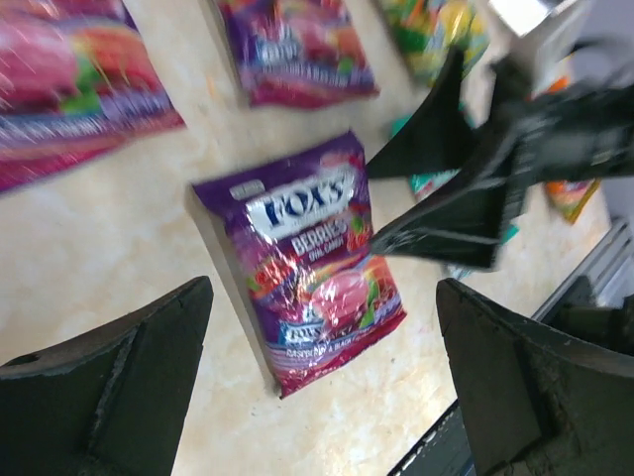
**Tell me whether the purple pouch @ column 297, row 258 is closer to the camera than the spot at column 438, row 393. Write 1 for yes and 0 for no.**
1

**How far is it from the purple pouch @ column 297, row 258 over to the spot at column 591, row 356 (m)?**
0.207

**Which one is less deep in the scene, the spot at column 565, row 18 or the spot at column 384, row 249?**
spot at column 565, row 18

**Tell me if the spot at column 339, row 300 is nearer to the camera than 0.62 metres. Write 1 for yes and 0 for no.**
1

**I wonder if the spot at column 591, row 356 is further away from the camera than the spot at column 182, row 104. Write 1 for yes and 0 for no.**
0

